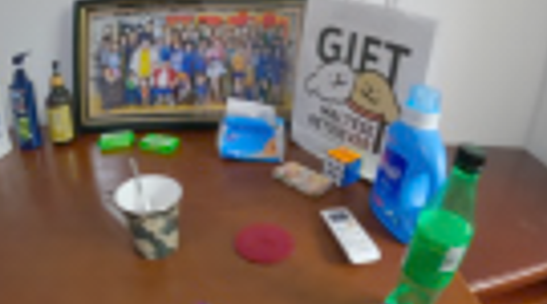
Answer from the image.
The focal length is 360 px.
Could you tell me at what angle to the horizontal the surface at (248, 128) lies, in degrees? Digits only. 89
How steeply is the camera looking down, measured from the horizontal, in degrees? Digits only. 26
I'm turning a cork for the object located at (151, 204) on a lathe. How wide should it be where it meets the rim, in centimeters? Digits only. 8.6
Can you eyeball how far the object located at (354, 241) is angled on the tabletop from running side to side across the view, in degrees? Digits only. 85
